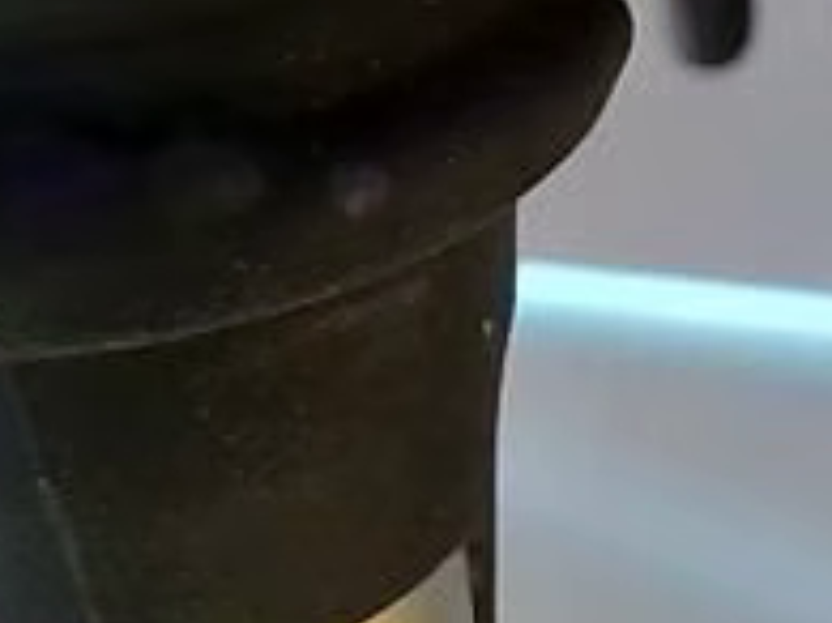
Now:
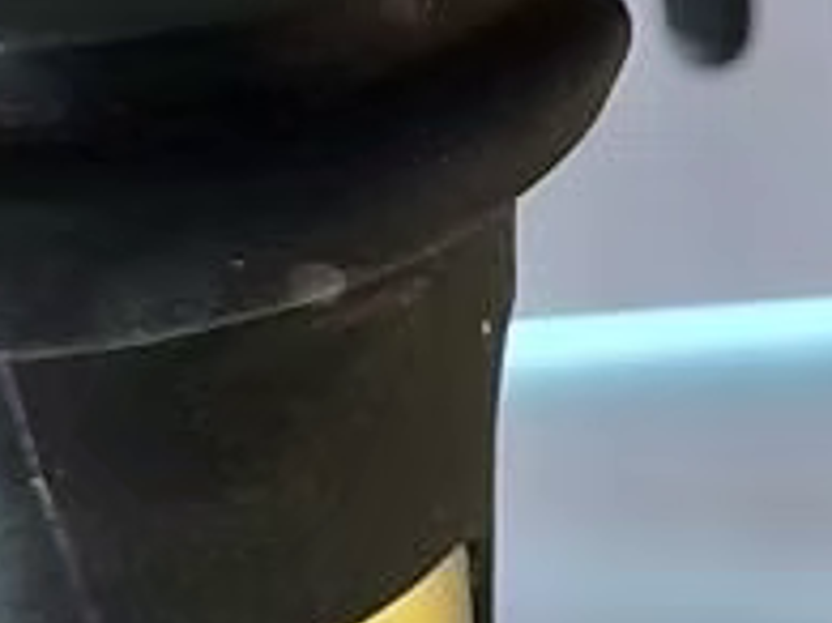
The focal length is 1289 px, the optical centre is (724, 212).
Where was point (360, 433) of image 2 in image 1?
on the gripper
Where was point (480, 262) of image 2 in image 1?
on the gripper
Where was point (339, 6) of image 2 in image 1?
on the gripper
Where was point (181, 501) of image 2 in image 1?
on the gripper
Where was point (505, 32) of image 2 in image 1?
on the gripper
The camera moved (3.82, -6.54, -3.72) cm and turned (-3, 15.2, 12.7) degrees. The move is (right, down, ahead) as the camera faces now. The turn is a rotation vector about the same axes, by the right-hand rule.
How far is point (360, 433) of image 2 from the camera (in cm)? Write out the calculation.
Match in image 1: it moves with the camera, so can't triangulate
Depth by eye ≈ 7.7 cm
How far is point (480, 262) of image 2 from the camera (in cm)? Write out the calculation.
Match in image 1: it moves with the camera, so can't triangulate
Depth by eye ≈ 8.0 cm
